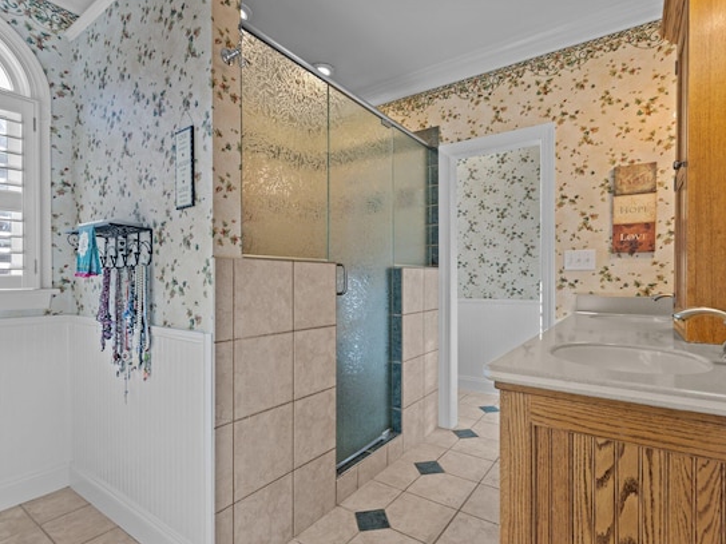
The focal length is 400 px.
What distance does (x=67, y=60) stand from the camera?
84.2 inches

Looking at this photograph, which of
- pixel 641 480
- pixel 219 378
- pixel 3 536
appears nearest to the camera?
pixel 641 480

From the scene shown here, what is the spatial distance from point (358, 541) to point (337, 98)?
2064 mm

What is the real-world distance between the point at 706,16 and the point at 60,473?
10.5ft

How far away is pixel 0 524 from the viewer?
1.74 metres

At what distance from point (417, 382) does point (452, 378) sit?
391mm

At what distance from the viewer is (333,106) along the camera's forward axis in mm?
2046

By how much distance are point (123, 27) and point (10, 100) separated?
69cm

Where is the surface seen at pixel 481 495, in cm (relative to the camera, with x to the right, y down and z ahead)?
(60, 113, 202)

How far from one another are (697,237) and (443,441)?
2015 millimetres

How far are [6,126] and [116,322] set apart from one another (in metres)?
1.16

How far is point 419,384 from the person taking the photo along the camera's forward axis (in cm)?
268

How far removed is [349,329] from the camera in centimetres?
216

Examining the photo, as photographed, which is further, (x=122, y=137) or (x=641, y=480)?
(x=122, y=137)

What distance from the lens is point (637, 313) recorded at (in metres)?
2.00

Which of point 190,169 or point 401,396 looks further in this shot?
point 401,396

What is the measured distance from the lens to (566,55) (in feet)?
7.77

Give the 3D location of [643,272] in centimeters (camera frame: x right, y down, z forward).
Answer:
(149, 0, 213)

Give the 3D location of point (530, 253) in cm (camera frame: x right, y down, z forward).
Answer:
(151, -17, 362)

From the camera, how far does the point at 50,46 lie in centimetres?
208

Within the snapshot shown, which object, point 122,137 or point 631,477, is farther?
point 122,137

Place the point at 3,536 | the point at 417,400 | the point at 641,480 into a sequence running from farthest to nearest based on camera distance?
the point at 417,400
the point at 3,536
the point at 641,480

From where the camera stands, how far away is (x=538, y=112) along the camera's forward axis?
2.46m
